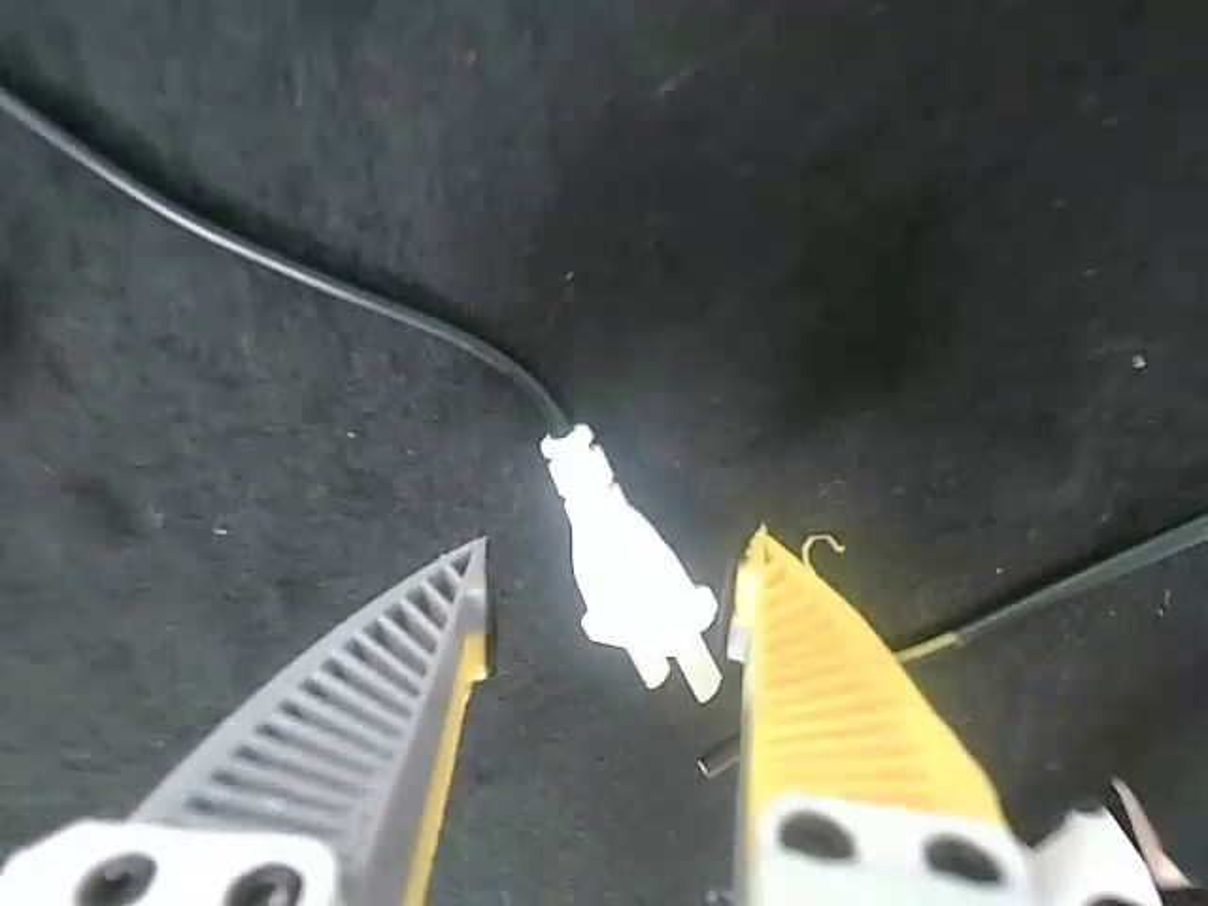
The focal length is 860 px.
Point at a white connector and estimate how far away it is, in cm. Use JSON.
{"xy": [648, 612], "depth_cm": 15.3}
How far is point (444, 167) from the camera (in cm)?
12.0
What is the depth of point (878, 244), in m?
0.130
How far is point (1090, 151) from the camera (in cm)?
12.6
